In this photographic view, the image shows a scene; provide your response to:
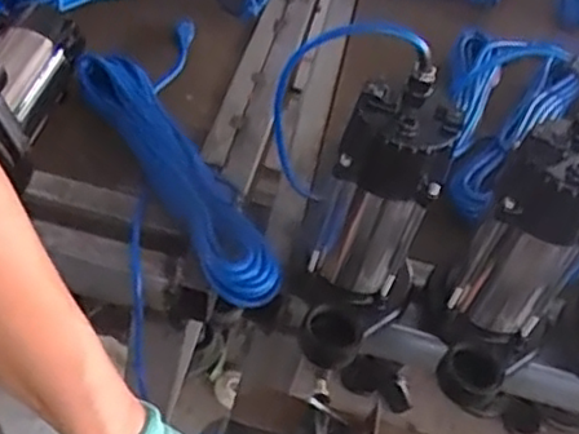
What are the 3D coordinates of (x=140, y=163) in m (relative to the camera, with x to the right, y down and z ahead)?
(-0.158, -0.057, 0.847)

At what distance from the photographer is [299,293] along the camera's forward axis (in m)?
0.790

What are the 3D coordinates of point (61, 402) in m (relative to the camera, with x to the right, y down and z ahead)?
(-0.129, 0.105, 0.451)

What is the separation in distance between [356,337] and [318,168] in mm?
302

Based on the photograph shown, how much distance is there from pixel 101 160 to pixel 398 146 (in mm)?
370

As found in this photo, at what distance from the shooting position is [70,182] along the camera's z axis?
820 millimetres

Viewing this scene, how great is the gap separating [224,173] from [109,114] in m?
0.141

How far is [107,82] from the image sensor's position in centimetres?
86.9

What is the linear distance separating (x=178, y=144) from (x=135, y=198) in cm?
7.6

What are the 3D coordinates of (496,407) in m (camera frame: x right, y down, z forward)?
(0.417, 0.383, 1.638)

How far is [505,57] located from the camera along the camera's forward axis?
3.482ft

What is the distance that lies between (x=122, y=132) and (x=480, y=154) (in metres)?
0.407

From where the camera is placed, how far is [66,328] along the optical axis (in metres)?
0.450

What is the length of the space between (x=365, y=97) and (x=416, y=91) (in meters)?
0.051

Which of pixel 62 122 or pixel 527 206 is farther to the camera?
pixel 62 122

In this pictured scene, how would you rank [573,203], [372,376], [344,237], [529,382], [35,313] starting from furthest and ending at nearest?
[372,376]
[529,382]
[344,237]
[573,203]
[35,313]

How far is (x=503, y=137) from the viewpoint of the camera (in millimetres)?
936

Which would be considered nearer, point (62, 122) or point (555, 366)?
point (555, 366)

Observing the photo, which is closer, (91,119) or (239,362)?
(91,119)

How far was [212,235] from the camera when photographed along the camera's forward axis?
783 mm

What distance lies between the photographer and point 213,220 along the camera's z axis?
78.7 centimetres

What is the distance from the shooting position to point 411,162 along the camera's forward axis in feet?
2.058

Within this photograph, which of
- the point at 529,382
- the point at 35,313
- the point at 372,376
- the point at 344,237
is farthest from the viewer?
the point at 372,376
